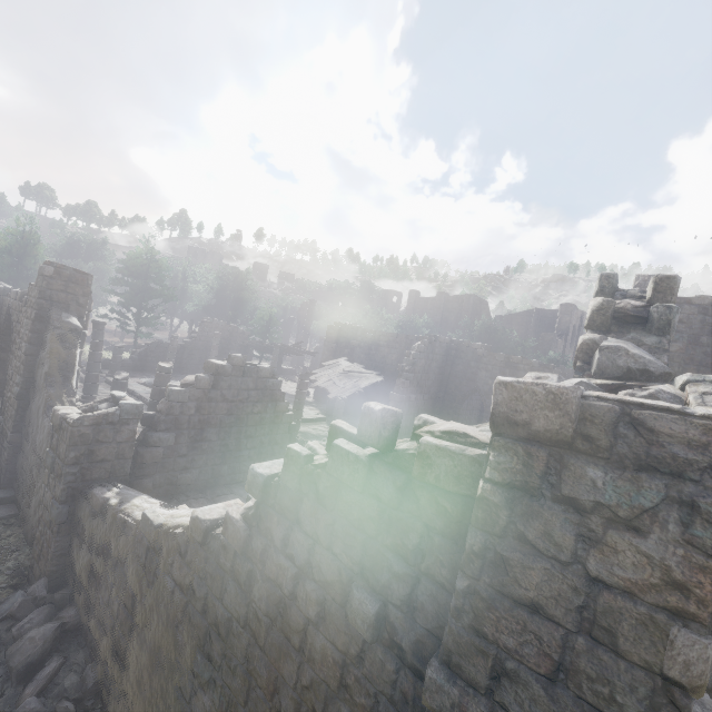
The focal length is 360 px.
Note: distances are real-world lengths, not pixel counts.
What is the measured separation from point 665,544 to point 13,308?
19425 millimetres

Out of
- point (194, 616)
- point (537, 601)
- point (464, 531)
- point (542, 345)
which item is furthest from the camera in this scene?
point (542, 345)

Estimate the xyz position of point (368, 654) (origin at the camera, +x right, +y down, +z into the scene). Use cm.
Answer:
(12, 284, 339)

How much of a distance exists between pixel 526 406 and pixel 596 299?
221 cm

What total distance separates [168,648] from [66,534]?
4.49 metres

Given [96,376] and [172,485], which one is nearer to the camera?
[172,485]

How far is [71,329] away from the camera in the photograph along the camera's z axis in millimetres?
11094

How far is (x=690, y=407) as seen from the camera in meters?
2.09

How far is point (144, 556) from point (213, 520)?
83.5 inches

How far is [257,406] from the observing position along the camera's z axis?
476 inches

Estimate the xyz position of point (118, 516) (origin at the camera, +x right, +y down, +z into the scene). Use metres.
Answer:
(-4.59, 3.11, 6.88)

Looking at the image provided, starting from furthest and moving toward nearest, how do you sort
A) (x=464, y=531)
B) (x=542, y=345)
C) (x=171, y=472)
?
(x=542, y=345) > (x=171, y=472) > (x=464, y=531)

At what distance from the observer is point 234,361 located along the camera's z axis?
432 inches

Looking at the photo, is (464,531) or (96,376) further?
(96,376)

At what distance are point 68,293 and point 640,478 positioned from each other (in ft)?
48.7

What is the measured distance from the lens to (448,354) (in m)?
23.6

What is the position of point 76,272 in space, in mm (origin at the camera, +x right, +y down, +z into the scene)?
(-9155, -2748, 11648)

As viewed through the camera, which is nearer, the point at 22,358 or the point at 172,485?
the point at 172,485

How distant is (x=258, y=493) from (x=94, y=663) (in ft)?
19.7

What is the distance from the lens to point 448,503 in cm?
304

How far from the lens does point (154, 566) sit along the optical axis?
5977 millimetres

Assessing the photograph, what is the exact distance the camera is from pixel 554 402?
2326 mm

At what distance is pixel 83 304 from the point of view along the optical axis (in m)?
12.0
